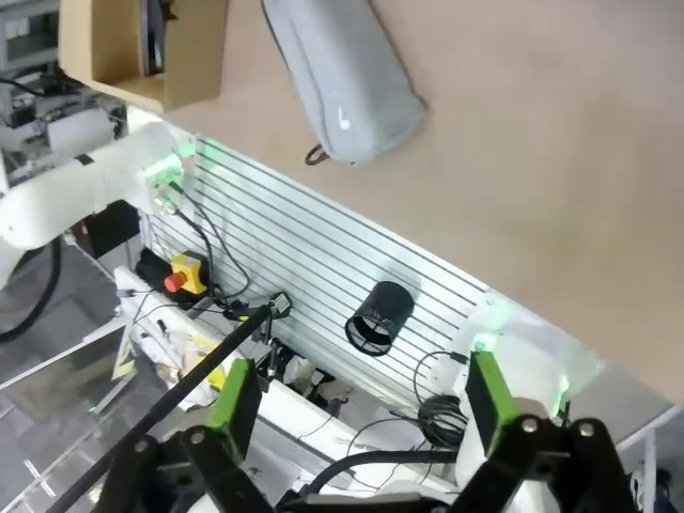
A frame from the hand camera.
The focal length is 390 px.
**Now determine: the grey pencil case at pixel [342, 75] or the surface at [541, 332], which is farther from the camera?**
the surface at [541, 332]

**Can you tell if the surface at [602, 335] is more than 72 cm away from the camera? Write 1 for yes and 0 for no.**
0

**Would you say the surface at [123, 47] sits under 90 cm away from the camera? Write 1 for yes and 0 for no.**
1

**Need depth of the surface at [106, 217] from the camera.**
about 182 cm

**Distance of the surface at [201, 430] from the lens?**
about 10 cm

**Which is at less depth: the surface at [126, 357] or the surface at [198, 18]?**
the surface at [198, 18]

